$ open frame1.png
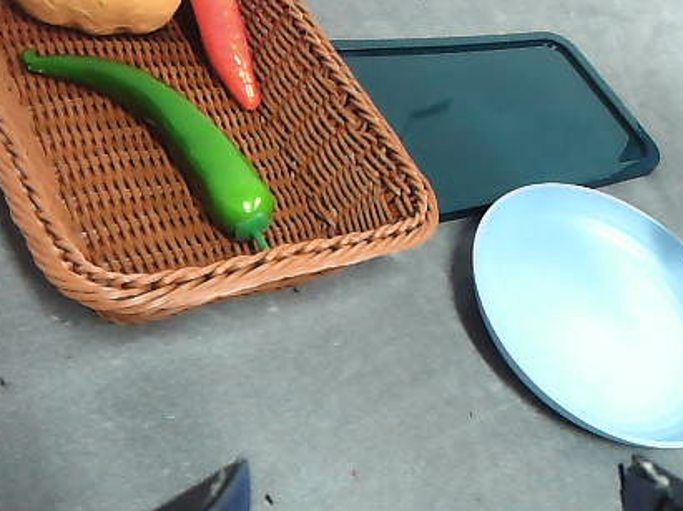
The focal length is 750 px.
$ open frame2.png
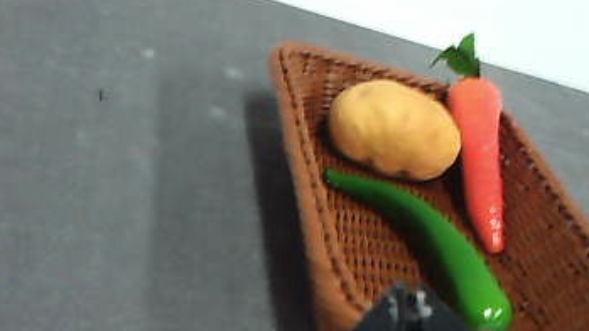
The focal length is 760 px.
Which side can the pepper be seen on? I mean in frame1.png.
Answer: left
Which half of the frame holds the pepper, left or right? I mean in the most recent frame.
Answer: right
